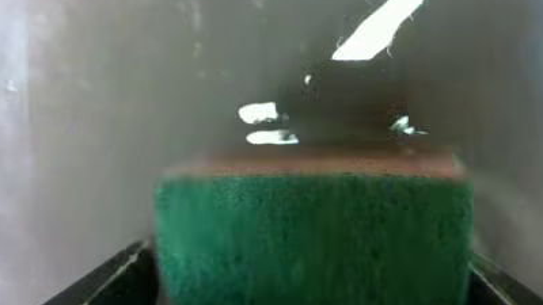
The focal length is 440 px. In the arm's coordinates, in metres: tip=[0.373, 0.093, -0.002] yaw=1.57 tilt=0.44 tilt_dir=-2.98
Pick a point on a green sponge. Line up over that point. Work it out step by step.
Green sponge: pixel (312, 251)
Spot straight below the gripper: (295, 266)
Gap right in the picture ≈ 0.004 m
Gap up in the picture ≈ 0.012 m
Picture right, in the arm's axes = (cos(yaw), sin(yaw)) = (cos(1.57), sin(1.57)) = (0.001, 1.000)
Picture up, in the arm's axes = (-sin(yaw), cos(yaw)) = (-1.000, 0.001)
Move = gap right × picture right + gap up × picture up = 0.004 × (0.001, 1.000) + 0.012 × (-1.000, 0.001) = (-0.012, 0.004) m
Goal = tip + move = (0.373, 0.093) + (-0.012, 0.004) = (0.361, 0.097) m
Length of the move = √((-0.012)² + 0.004²) = 0.013 m
Lined up before the move (within 0.02 m)? 0.013 < 0.02, so yes
